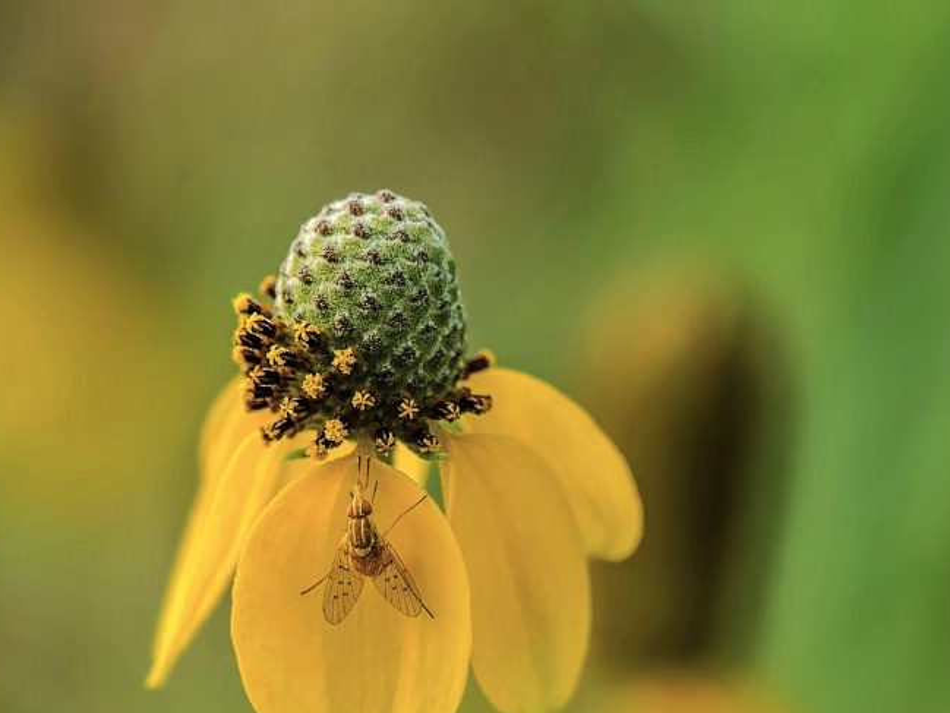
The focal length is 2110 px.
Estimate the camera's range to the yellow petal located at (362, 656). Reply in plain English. That's 5.4 in.
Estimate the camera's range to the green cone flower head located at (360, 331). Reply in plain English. Somewhere near 5.6 in.
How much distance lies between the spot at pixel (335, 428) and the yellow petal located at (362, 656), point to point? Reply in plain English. approx 0.7 in
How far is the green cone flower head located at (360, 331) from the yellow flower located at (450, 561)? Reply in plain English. roughly 0.7 in
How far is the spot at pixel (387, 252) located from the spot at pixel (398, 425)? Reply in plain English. It comes to 0.5 in.
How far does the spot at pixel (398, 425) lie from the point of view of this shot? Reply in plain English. Maybe 5.8 in.
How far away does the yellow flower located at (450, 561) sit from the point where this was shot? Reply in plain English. It's roughly 5.4 in from the lens.
